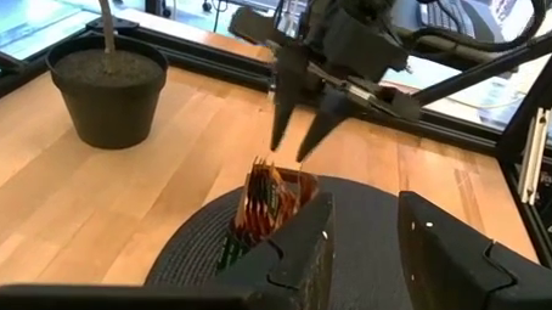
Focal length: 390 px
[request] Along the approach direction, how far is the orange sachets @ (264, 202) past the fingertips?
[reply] Around 22.3 centimeters.
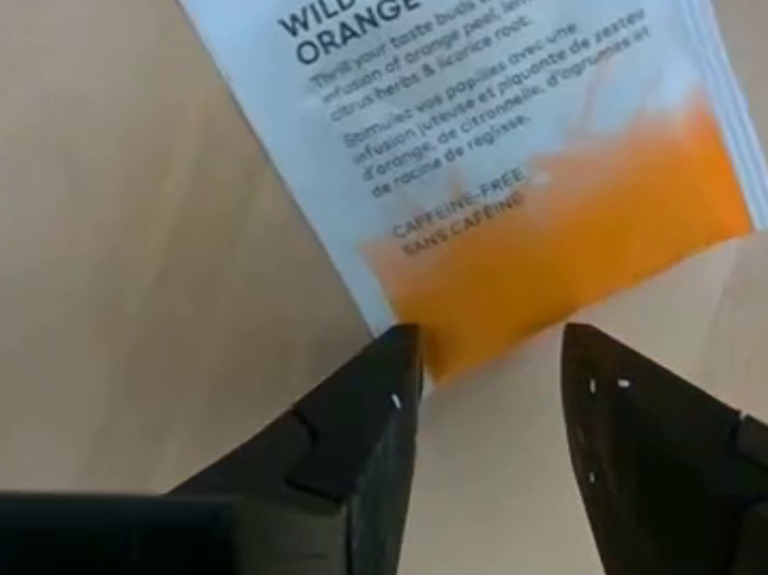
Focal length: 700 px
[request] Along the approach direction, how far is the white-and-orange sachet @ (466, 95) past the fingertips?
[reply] Around 0.5 centimeters.
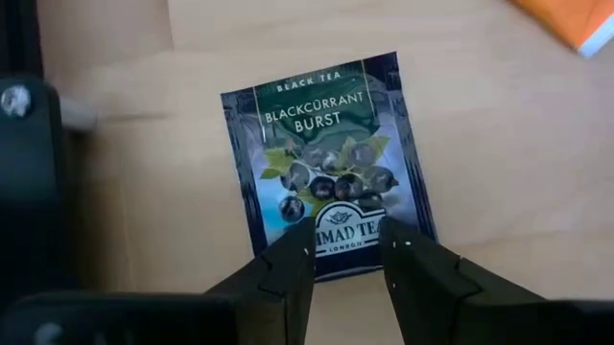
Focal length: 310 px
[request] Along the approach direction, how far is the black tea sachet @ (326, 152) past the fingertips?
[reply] Around 1.0 centimeters.
